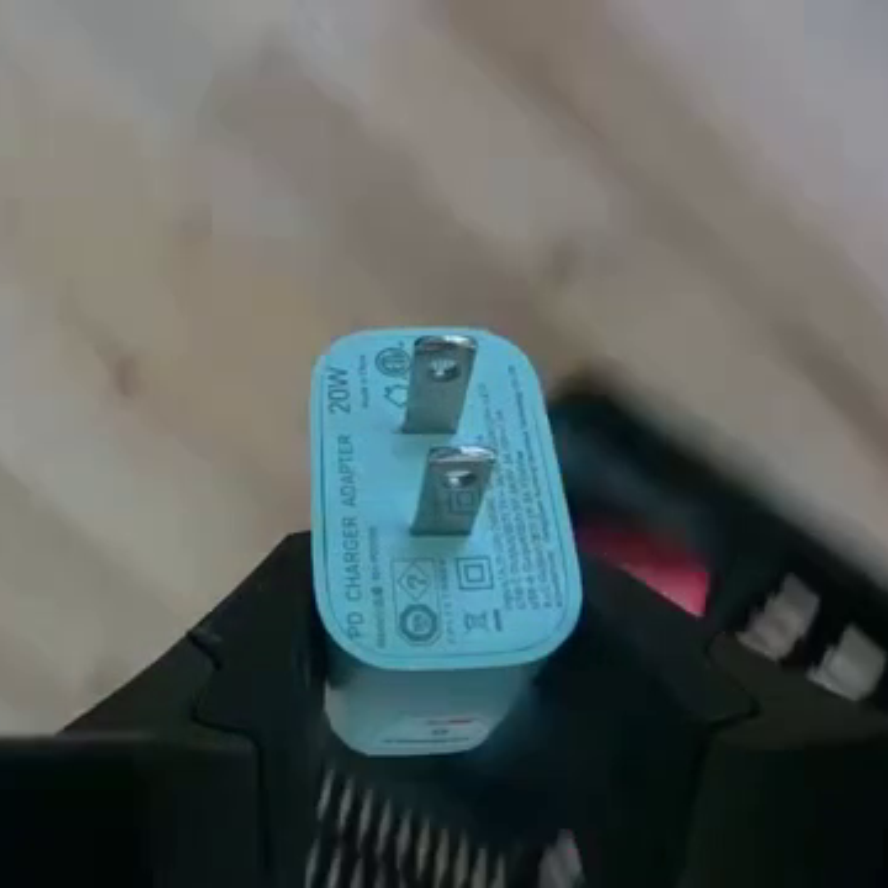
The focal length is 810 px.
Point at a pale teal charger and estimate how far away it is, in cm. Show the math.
Pixel: (442, 529)
Endpoints: (314, 545), (571, 534)
Apparent span = √((571 - 314)² + (545 - 534)²) = 257 px
Real span ≈ 2.7 cm
Depth = focal length × real span / apparent span = 810 × 2.7 / 257 = 8.5 cm
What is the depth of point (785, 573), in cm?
22.6
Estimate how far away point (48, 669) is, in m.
0.241
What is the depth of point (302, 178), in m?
0.204
